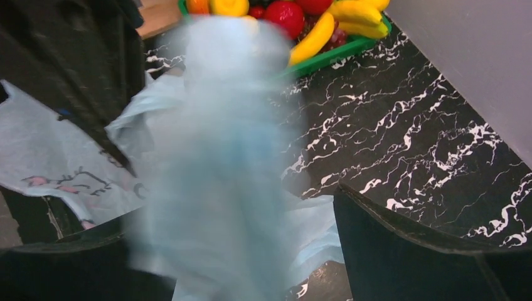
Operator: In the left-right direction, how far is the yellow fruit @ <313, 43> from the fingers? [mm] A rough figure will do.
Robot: The left/right gap between the gripper fingers and the yellow fruit @ <313, 43> measures 93 millimeters to the right.
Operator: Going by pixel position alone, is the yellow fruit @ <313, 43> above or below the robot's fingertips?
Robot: The yellow fruit @ <313, 43> appears above the robot's fingertips in the picture.
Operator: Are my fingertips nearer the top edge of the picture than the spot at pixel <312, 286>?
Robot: Yes.
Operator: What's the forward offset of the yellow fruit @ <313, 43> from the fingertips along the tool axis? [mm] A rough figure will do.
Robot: The forward offset of the yellow fruit @ <313, 43> from the gripper's fingertips along the gripper's axis is 393 millimeters.
